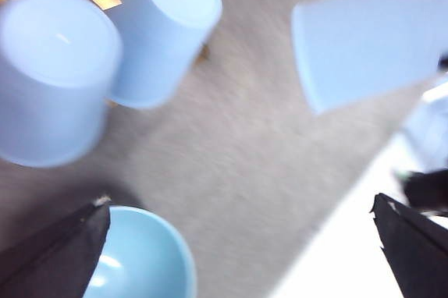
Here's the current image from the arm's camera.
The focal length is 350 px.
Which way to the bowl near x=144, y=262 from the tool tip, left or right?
Left
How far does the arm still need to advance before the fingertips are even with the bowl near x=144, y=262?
127 mm
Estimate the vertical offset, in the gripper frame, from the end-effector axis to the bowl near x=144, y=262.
Down: 140 mm
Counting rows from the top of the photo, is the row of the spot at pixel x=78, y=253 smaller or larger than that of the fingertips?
Larger
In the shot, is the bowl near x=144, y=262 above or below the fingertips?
Below
